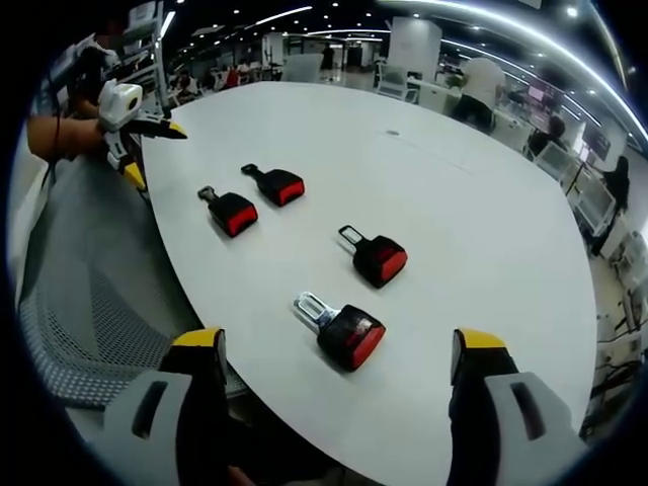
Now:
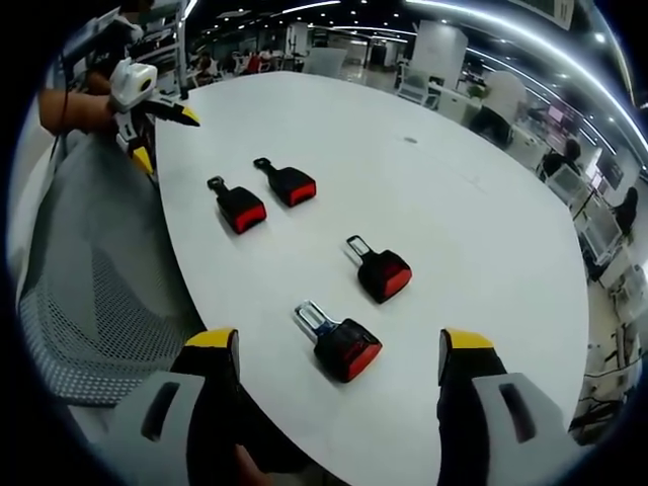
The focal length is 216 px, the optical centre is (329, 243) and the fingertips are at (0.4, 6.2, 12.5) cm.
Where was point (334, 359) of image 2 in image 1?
[338, 348]
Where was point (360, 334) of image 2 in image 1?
[362, 319]
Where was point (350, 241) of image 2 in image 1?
[342, 231]
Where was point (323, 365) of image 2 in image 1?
[327, 354]
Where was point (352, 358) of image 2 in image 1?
[356, 345]
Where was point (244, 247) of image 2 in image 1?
[238, 249]
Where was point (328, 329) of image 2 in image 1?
[329, 318]
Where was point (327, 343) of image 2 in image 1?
[329, 332]
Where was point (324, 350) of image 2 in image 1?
[327, 339]
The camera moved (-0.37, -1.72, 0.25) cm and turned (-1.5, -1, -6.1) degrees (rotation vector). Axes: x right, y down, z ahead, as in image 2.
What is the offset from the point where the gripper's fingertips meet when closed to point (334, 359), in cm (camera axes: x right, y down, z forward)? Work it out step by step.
Match in image 1: (338, 348)
Lens distortion: too large to triangulate
Estimated depth ≈ 16.7 cm
Right of the camera ≈ 0.4 cm
Down from the camera ≈ 10.1 cm
Offset = (right, down, depth) - fingertips = (0.4, 10.1, 16.7) - (0.4, 6.2, 12.5) = (0.0, 3.9, 4.2) cm
If I closed now, would that point be between the fingertips? no
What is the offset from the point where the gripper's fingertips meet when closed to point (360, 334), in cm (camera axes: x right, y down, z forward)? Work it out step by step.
Match in image 1: (362, 319)
Lens distortion: too large to triangulate
Estimated depth ≈ 17.6 cm
Right of the camera ≈ 2.7 cm
Down from the camera ≈ 8.0 cm
Offset = (right, down, depth) - fingertips = (2.7, 8.0, 17.6) - (0.4, 6.2, 12.5) = (2.3, 1.8, 5.1) cm
If I closed now, would that point be between the fingertips? no
